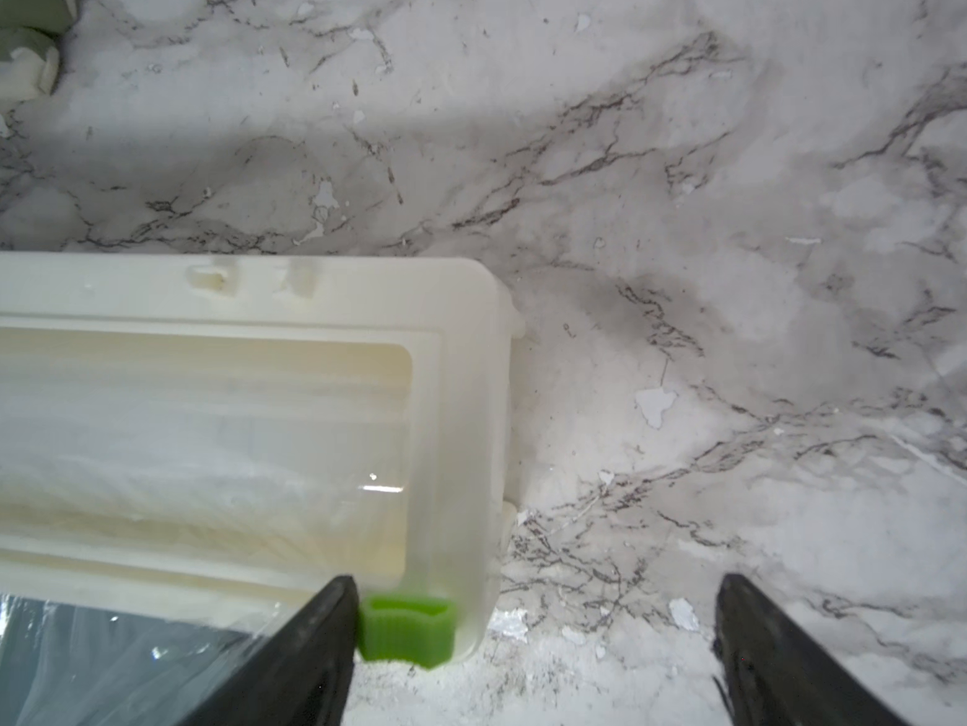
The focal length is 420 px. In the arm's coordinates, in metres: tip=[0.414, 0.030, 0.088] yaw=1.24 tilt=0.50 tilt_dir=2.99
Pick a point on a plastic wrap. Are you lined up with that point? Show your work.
Plastic wrap: pixel (39, 669)
Going straight down, the gripper lands at: (548, 503)
Gap right in the picture ≈ -0.251 m
Gap up in the picture ≈ -0.088 m
Picture right, in the arm's axes = (cos(yaw), sin(yaw)) = (cos(1.24), sin(1.24)) = (0.325, 0.946)
Picture up, in the arm's axes = (-sin(yaw), cos(yaw)) = (-0.946, 0.325)
Move = gap right × picture right + gap up × picture up = -0.251 × (0.325, 0.946) + (-0.088) × (-0.946, 0.325) = (0.002, -0.266) m
Target = tip + move = (0.414, 0.030) + (0.002, -0.266) = (0.416, -0.236) m
Length of the move = √(0.002² + (-0.266)²) = 0.266 m
Lined up (within 0.02 m)? 0.266 ≥ 0.02, so no
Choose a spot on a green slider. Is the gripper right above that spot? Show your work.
Green slider: pixel (407, 625)
Going straight down, the gripper lands at: (548, 503)
Gap right in the picture ≈ -0.027 m
Gap up in the picture ≈ -0.003 m
Picture right, in the arm's axes = (cos(yaw), sin(yaw)) = (cos(1.24), sin(1.24)) = (0.325, 0.946)
Picture up, in the arm's axes = (-sin(yaw), cos(yaw)) = (-0.946, 0.325)
Move = gap right × picture right + gap up × picture up = -0.027 × (0.325, 0.946) + (-0.003) × (-0.946, 0.325) = (-0.006, -0.027) m
Target = tip + move = (0.414, 0.030) + (-0.006, -0.027) = (0.408, 0.003) m
Length of the move = √((-0.006)² + (-0.027)²) = 0.028 m
Lined up (within 0.02 m)? 0.028 ≥ 0.02, so no
